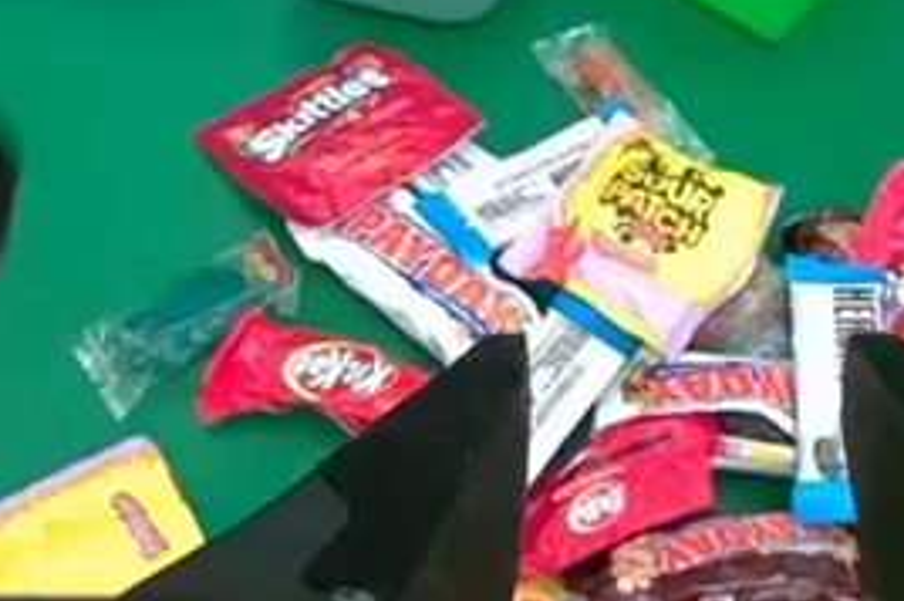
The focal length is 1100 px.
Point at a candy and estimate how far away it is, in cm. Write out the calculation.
Position in the image: (359, 123)
Edge pixels: (246, 187), (438, 81)
Apparent size = sqrt((438 - 246)^2 + (187 - 81)^2) = 219 px
Physical size ≈ 8.3 cm
Distance from the camera = focal length * physical size / apparent size = 1100 * 8.3 / 219 = 41.7 cm
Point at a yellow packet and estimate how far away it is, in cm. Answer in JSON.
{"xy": [89, 528], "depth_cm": 31.6}
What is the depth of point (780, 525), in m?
0.324
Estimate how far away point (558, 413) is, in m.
0.338
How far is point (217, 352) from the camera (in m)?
0.347
